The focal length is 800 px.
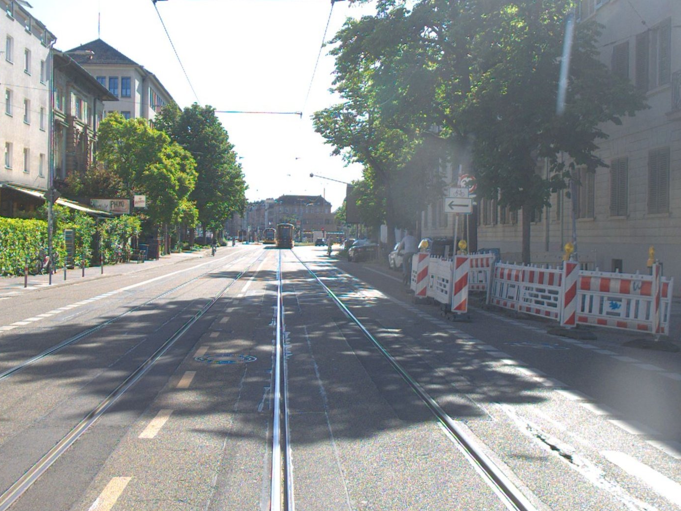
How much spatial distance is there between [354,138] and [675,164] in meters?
21.9

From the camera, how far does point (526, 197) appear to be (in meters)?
20.8

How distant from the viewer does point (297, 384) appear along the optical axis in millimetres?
8287

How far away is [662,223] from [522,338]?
11.4 metres

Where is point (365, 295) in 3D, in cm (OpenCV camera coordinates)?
(67, 100, 2119)

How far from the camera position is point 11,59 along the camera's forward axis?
146 feet

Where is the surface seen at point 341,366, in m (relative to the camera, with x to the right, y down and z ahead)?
(0.02, 1.26, 9.52)

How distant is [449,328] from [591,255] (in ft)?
44.6

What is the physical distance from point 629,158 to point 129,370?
1931 cm

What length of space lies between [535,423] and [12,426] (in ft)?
14.2

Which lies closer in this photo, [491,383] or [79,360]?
[491,383]

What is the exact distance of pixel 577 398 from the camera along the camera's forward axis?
792cm

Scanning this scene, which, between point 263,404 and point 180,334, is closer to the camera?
point 263,404

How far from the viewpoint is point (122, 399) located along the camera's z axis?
24.4 ft

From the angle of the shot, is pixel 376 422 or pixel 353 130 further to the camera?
pixel 353 130

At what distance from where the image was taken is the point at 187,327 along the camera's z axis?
1356cm

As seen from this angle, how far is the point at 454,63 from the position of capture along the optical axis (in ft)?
89.3

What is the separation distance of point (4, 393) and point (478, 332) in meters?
7.94

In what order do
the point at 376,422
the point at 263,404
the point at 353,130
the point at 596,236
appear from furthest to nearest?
1. the point at 353,130
2. the point at 596,236
3. the point at 263,404
4. the point at 376,422

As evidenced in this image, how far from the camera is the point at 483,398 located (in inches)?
309

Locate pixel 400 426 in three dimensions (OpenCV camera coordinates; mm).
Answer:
(492, 1348, 6638)

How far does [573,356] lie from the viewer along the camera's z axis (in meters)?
10.8

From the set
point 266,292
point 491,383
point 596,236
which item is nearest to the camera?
point 491,383
